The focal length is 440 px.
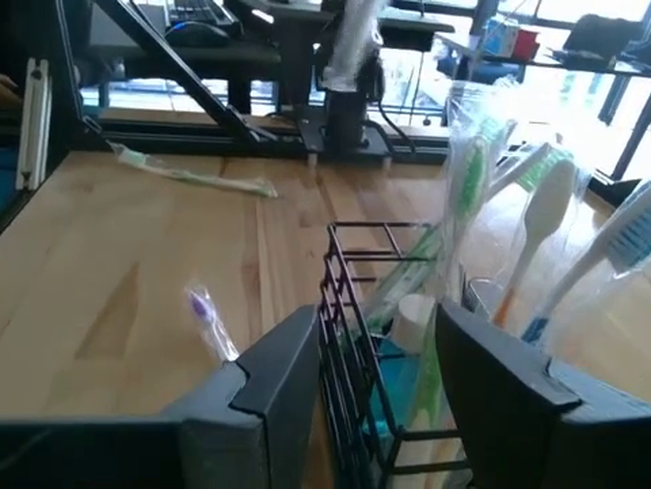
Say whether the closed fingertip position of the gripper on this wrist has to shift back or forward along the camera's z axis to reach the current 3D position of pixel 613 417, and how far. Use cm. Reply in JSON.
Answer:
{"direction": "back", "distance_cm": 5.7}

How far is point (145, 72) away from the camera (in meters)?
0.761

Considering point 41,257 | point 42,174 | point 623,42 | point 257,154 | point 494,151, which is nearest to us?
point 494,151

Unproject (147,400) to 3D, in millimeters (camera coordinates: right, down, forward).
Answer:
(-109, 95, 272)

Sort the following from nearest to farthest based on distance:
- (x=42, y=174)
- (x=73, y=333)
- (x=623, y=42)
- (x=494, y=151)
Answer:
(x=494, y=151)
(x=73, y=333)
(x=42, y=174)
(x=623, y=42)

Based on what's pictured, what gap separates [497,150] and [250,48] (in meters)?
0.835

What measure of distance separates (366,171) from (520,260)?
43.6 centimetres

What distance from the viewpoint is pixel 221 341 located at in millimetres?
310

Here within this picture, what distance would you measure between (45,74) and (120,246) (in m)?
0.245

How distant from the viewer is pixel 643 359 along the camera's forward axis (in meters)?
0.345

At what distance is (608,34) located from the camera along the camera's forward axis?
7.574 feet

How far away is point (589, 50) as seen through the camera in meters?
2.324

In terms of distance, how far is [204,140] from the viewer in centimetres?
57.8

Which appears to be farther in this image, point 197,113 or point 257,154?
point 197,113

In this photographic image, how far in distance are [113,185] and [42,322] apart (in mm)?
216

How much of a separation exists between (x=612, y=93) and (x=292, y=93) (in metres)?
3.302

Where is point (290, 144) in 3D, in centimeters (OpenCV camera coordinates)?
(-4.6, -13.5, 59.5)

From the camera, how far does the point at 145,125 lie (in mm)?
599

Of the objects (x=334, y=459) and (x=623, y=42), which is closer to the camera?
(x=334, y=459)

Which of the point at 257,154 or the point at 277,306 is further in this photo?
the point at 257,154

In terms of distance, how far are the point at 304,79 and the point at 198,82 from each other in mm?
407

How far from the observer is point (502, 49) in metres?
2.137

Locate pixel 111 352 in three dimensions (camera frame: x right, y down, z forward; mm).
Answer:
(-143, 72, 299)

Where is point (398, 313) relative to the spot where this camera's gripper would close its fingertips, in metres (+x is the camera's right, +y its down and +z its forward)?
(0.020, 0.014, 0.101)

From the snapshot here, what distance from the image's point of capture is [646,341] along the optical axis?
36.3 cm

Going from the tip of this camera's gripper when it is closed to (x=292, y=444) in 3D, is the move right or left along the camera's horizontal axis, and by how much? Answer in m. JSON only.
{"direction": "left", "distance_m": 0.020}

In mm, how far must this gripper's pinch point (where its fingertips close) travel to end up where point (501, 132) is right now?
97
